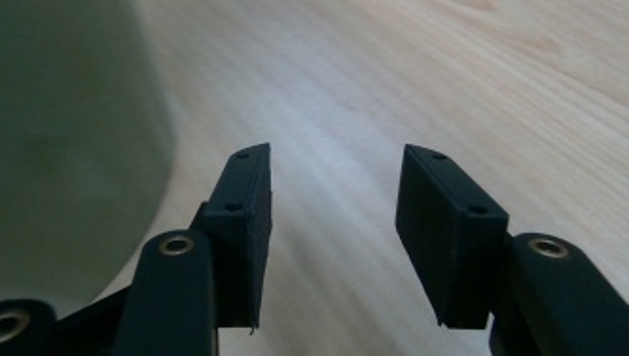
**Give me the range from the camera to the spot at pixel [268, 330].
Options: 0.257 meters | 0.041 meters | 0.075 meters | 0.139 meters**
0.139 meters

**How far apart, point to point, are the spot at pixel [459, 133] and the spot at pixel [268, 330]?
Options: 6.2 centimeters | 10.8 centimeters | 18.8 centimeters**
10.8 centimeters

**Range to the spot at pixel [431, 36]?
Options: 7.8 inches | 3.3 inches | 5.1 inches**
7.8 inches

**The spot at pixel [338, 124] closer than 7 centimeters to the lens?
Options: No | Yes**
No

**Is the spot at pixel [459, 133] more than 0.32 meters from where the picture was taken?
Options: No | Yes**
No

